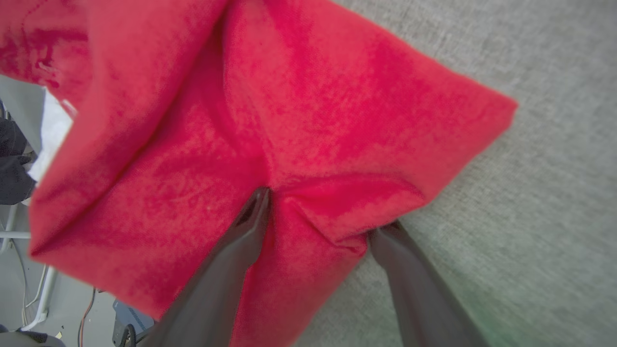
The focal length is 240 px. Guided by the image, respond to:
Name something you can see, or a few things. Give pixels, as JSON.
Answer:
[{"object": "garment", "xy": [288, 96]}]

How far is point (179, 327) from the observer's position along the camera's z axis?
5.3cm
